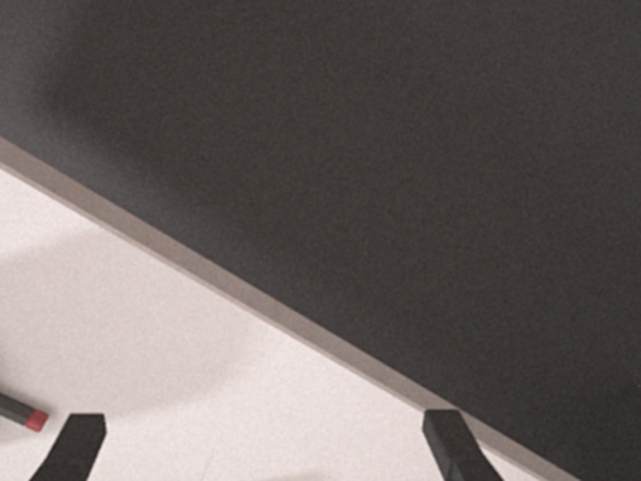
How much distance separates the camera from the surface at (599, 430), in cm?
120.2
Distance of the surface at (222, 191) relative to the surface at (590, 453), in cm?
102.8
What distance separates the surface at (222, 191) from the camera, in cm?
92.6
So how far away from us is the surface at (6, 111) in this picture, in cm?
82.1
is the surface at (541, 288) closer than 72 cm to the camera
No
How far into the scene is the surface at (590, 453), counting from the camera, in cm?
118.9
